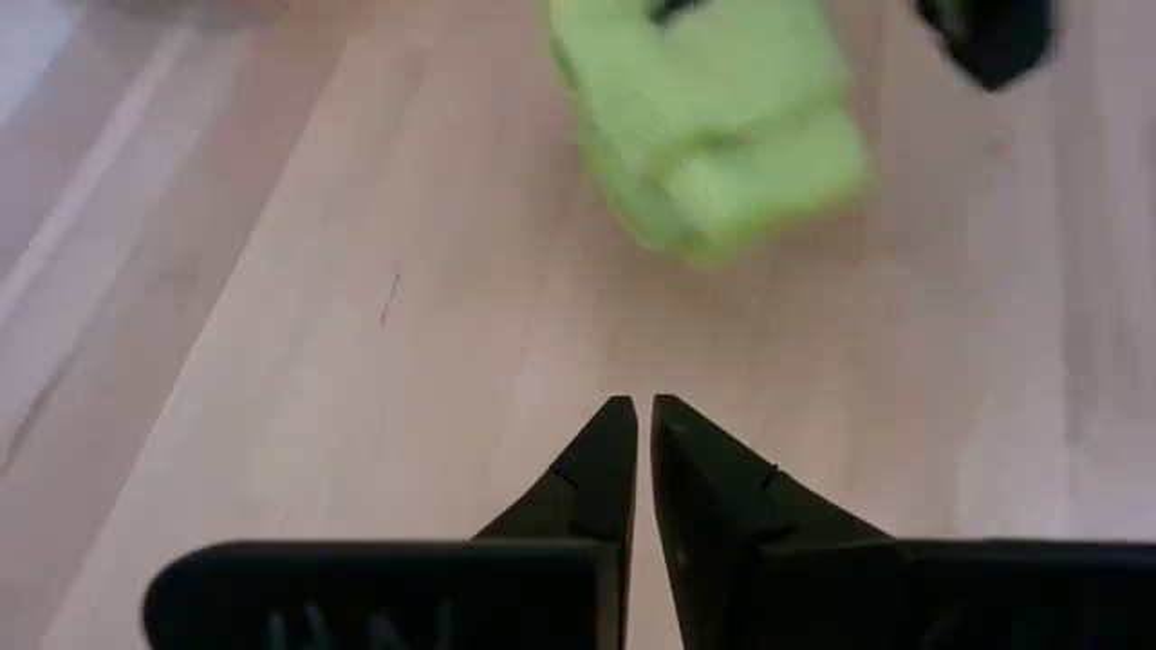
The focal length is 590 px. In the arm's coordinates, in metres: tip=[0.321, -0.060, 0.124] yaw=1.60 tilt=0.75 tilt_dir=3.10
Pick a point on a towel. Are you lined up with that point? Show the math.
Towel: pixel (712, 118)
Spot straight below the gripper: (589, 510)
Offset right in the image ≈ 0.027 m
Offset up in the image ≈ 0.092 m
Image right, in the arm's axes = (cos(yaw), sin(yaw)) = (cos(1.60), sin(1.60)) = (-0.029, 1.000)
Image up, in the arm's axes = (-sin(yaw), cos(yaw)) = (-1.000, -0.029)
Move = offset right · image right + offset up · image up = 0.027 · (-0.029, 1.000) + 0.092 · (-1.000, -0.029) = (-0.093, 0.024) m
New position = tip + move = (0.321, -0.060) + (-0.093, 0.024) = (0.228, -0.036) m
Length of the move = √((-0.093)² + 0.024²) = 0.096 m
Lined up (within 0.02 m)? 0.096 ≥ 0.02, so no
